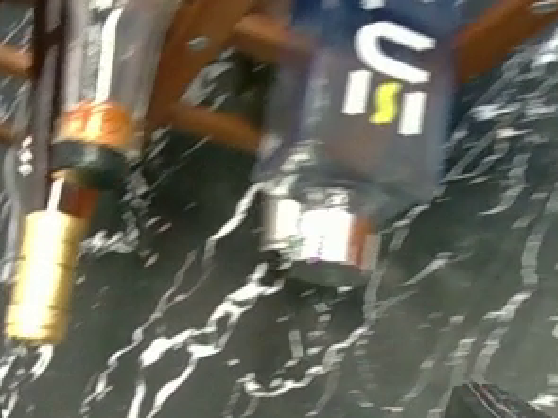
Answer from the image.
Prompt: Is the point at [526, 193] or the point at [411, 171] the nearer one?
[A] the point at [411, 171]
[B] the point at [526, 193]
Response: [A] the point at [411, 171]

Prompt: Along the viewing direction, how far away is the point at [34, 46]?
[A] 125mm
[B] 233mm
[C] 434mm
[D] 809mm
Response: [C] 434mm

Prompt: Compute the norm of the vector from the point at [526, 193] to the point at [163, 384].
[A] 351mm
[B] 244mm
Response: [B] 244mm

